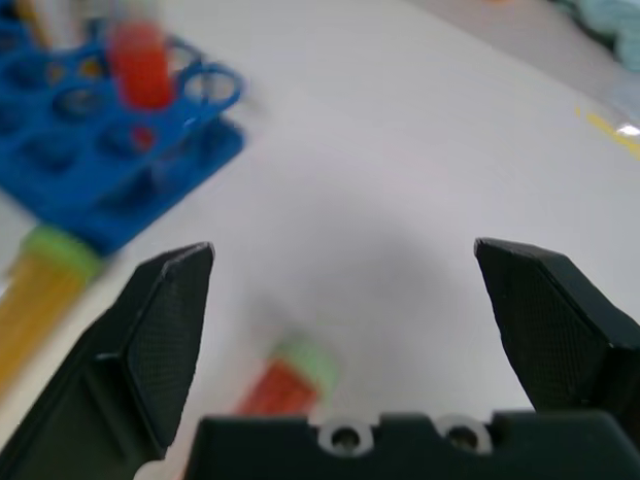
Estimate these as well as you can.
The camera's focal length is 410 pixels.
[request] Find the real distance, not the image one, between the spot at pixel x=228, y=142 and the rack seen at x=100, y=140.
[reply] ~83 mm
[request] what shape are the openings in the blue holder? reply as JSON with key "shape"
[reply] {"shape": "round"}
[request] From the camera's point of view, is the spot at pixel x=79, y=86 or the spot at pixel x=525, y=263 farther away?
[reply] The spot at pixel x=79, y=86
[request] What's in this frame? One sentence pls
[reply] A blurry wrist-cam view past two dark gripper fingers, showing a blue rack with round holes at top left and red and orange tube-like items with green ends near the bottom left.
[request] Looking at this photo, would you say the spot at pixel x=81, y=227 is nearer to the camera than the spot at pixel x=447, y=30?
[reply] Yes
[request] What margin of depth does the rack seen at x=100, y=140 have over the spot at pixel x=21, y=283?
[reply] ~29 mm
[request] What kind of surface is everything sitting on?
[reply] plain white tabletop
